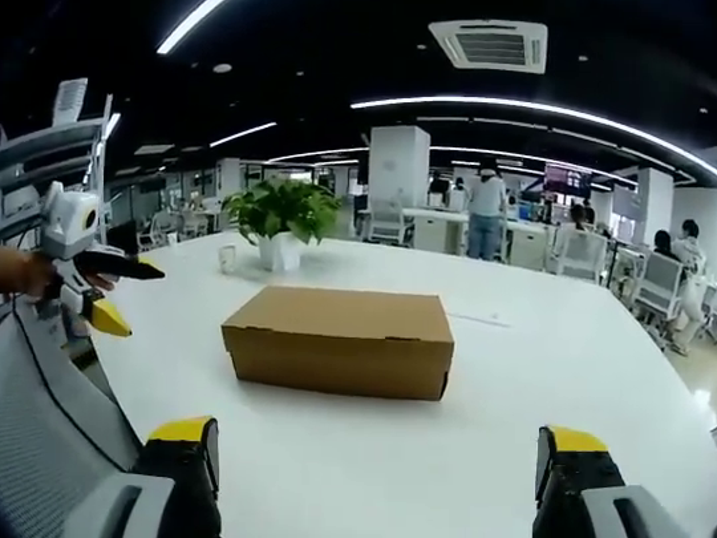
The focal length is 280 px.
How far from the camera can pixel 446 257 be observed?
1.132 metres

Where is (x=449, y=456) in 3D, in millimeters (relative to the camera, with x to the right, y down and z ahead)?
(93, 194, 234)

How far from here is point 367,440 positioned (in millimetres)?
264

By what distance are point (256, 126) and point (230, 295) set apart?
17.802 ft

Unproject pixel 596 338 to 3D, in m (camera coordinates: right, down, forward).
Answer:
(0.528, 0.141, 0.443)

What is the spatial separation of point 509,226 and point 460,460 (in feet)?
10.399

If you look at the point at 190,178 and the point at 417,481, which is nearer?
the point at 417,481

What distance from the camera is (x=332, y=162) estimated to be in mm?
5789

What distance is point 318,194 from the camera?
0.880 metres

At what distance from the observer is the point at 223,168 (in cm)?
575.9

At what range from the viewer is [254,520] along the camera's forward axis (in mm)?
157

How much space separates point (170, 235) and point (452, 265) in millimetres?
1602

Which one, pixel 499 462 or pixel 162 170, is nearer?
pixel 499 462

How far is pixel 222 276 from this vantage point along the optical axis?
83.8 cm

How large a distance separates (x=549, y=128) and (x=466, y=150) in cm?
200.5

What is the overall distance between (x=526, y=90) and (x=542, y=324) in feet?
12.966

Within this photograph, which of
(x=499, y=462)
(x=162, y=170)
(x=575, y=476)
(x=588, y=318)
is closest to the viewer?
(x=575, y=476)

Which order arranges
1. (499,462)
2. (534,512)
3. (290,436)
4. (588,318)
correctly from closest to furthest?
(534,512) → (499,462) → (290,436) → (588,318)

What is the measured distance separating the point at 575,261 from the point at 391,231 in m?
2.254

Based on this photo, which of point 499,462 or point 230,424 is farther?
point 230,424

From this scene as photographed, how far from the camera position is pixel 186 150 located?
538.5 cm

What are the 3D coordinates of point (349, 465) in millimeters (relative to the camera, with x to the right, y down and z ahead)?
(-12, 194, 230)

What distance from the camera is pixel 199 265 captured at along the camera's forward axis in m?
1.004
